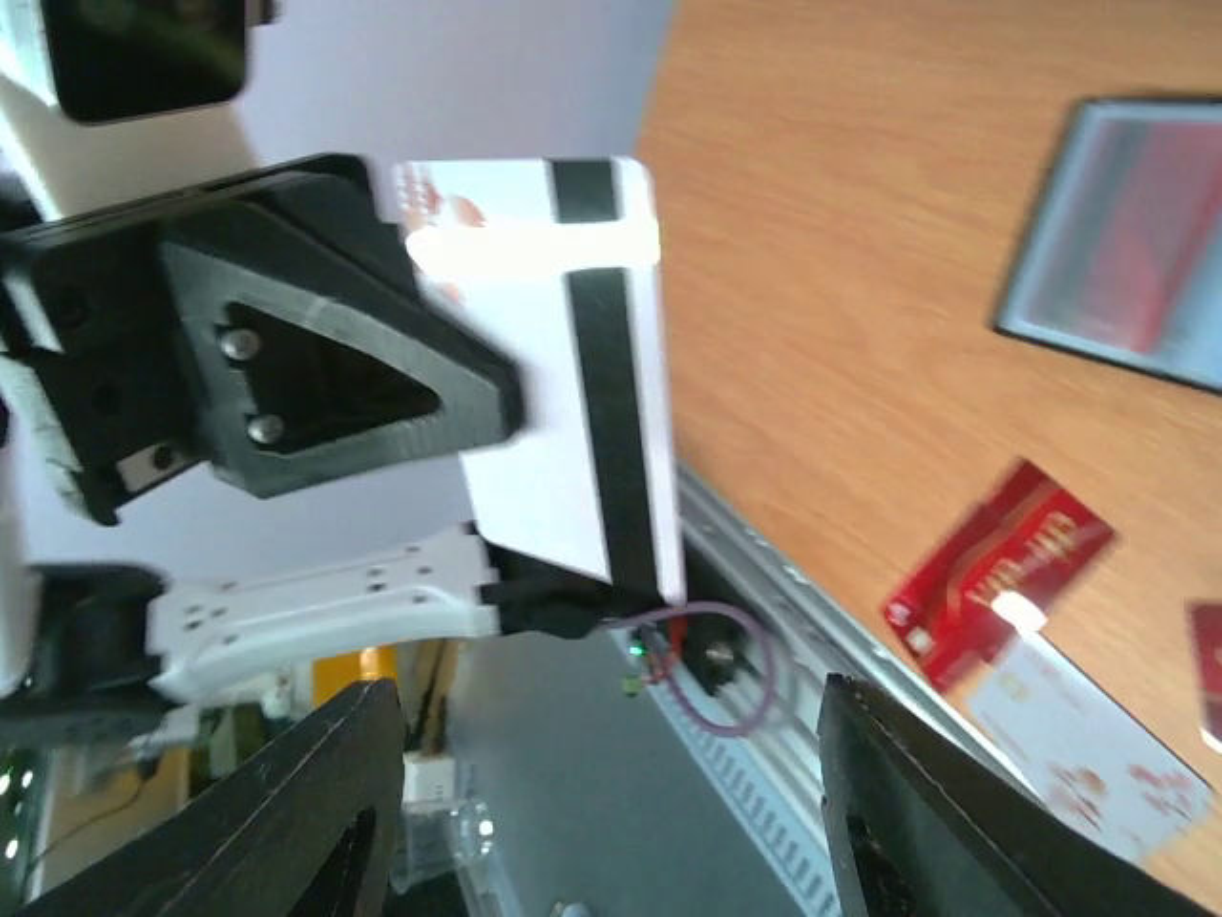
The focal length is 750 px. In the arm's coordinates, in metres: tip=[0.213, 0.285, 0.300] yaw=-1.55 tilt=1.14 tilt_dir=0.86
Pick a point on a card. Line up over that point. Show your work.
Card: pixel (545, 421)
Spot straight below the gripper: right of the image
Gap right in the image ≈ -0.041 m
Gap up in the image ≈ 0.049 m
Image right, in the arm's axes = (cos(yaw), sin(yaw)) = (cos(-1.55), sin(-1.55)) = (0.021, -1.000)
Image up, in the arm's axes = (-sin(yaw), cos(yaw)) = (1.000, 0.021)
Move = gap right × image right + gap up × image up = -0.041 × (0.021, -1.000) + 0.049 × (1.000, 0.021) = (0.048, 0.042) m
Target = tip + move = (0.213, 0.285) + (0.048, 0.042) = (0.261, 0.327) m
Distance to move = √(0.048² + 0.042²) = 0.064 m
Already lined up (within 0.02 m)? 0.064 ≥ 0.02, so no
